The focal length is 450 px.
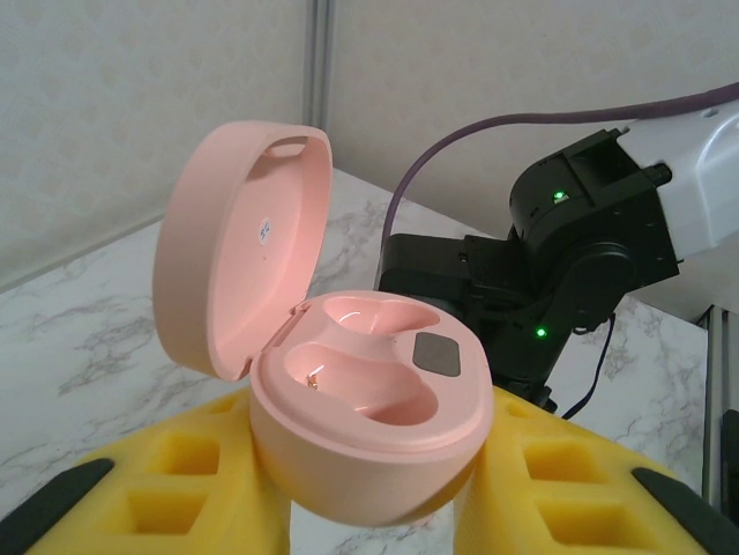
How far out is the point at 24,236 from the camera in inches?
20.45

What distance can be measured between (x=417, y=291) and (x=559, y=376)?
0.326 metres

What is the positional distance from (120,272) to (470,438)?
572 millimetres

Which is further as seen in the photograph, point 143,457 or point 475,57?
point 475,57

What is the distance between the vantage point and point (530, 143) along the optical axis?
26.82 inches

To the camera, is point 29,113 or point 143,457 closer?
point 143,457

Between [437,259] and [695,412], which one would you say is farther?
[695,412]

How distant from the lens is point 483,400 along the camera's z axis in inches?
2.94

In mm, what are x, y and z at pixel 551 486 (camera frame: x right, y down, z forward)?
(25, 28, 60)

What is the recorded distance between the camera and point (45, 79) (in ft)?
1.522

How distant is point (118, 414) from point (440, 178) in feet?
1.981

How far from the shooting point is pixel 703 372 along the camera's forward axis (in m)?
0.538

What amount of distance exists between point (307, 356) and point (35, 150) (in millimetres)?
558

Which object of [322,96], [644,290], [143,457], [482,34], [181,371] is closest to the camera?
[143,457]

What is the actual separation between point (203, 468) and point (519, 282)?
0.214 m

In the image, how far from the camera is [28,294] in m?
0.497

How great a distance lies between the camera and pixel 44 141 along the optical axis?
0.490m

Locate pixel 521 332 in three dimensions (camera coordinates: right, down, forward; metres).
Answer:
(0.089, 0.032, 0.260)

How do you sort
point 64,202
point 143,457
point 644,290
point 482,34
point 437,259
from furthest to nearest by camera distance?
1. point 644,290
2. point 482,34
3. point 64,202
4. point 437,259
5. point 143,457

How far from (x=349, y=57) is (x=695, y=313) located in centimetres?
69.1

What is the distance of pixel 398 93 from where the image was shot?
0.762 metres

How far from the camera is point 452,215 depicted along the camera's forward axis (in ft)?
2.666

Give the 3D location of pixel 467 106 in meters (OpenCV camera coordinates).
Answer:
(0.157, -0.267, 0.708)
